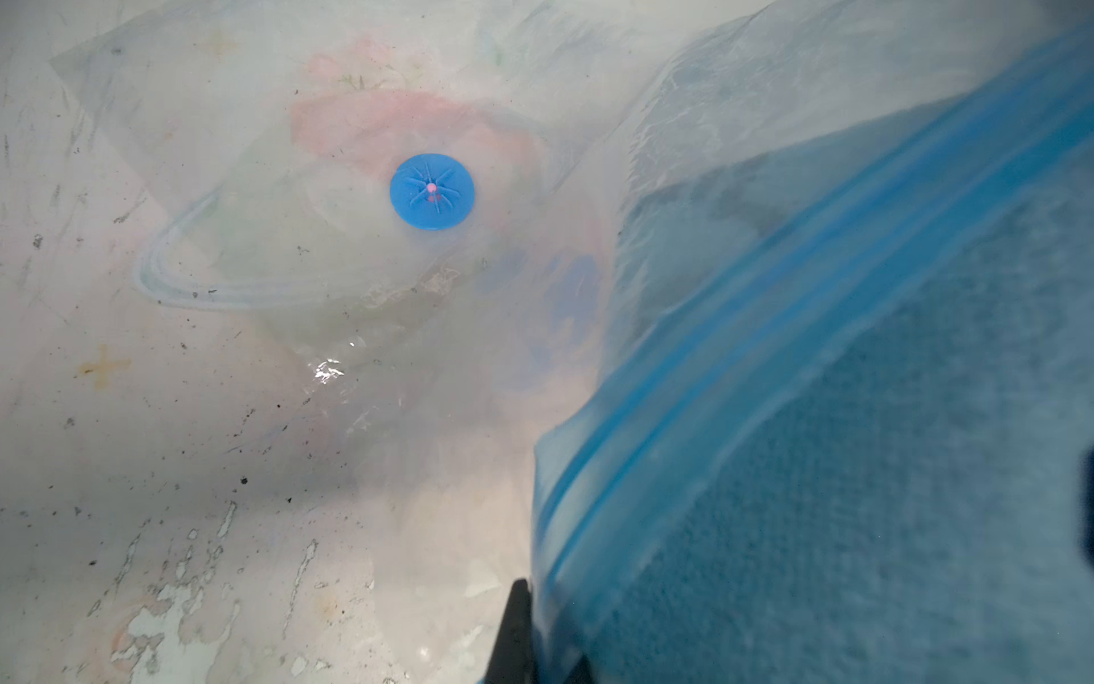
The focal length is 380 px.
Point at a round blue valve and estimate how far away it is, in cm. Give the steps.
Position in the image: (431, 181)
Endpoints: (390, 192), (474, 192)
Apparent size = 474 - 390 = 84 px
Physical size ≈ 5.5 cm
Distance = focal length * physical size / apparent size = 380 * 5.5 / 84 = 24.9 cm
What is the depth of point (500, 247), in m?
0.252
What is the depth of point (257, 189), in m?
0.239
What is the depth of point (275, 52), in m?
0.264
